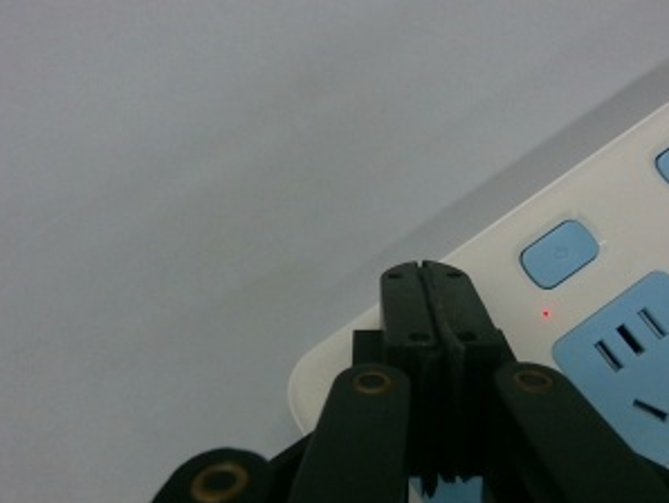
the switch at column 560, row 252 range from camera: 12 cm
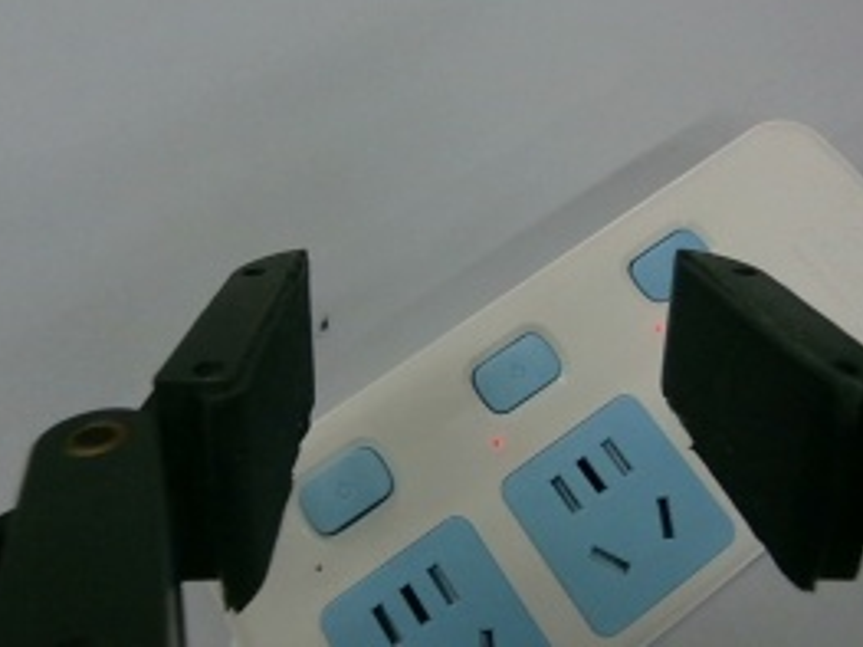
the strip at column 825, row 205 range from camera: 16 cm
